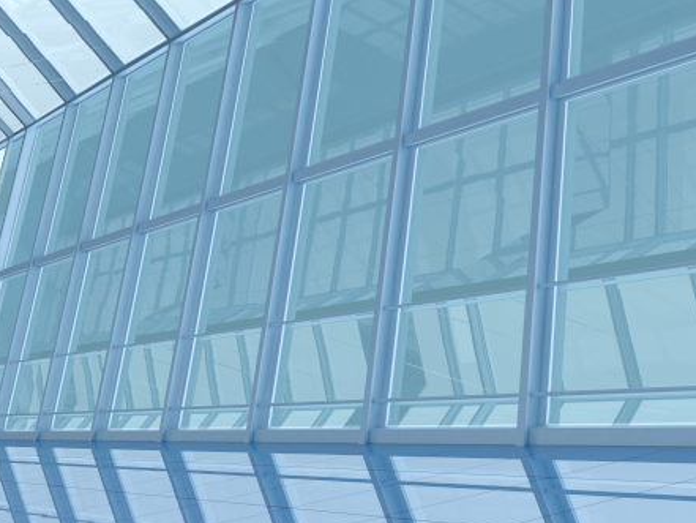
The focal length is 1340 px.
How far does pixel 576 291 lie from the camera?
44984 mm

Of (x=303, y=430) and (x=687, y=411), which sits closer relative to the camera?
(x=303, y=430)

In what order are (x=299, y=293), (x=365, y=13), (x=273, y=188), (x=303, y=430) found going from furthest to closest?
(x=365, y=13) > (x=299, y=293) > (x=273, y=188) > (x=303, y=430)

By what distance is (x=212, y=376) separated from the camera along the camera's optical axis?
3450cm

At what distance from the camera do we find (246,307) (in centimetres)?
3561

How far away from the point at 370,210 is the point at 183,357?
989 inches

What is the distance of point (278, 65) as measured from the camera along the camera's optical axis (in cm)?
3943

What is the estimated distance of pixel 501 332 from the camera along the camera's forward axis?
42.3 meters

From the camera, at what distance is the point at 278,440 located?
12.2 meters

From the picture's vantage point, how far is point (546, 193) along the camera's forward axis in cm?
941

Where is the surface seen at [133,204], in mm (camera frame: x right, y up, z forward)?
(-5562, 1501, 35980)

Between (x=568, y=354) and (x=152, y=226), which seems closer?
(x=152, y=226)

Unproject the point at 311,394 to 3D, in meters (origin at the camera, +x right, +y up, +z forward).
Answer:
(-0.90, -3.16, 36.48)

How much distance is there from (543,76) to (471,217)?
32.8 m

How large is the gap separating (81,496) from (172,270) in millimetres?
25206

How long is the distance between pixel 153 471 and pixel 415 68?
146 inches

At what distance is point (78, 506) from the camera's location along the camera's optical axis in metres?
9.39

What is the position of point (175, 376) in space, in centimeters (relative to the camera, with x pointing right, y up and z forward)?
(-172, -108, 1442)

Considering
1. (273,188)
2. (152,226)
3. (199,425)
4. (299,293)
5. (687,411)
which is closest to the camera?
(273,188)

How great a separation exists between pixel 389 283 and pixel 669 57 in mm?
3436

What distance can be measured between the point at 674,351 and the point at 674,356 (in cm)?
15

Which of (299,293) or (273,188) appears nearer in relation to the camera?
(273,188)

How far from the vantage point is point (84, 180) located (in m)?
37.4
